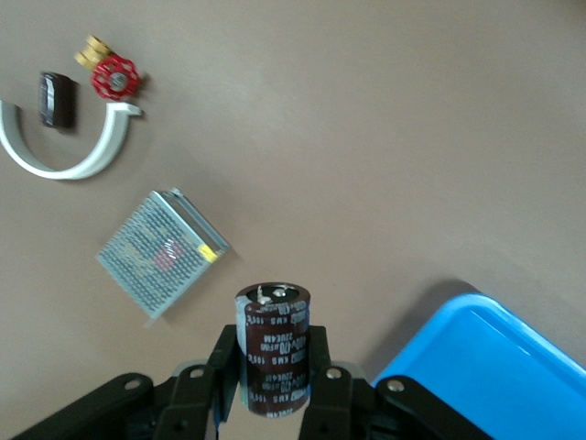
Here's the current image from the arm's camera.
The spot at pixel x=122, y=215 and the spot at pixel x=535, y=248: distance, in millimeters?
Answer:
469
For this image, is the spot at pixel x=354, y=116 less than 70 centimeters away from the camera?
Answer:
Yep
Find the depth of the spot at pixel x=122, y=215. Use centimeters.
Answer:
43.6
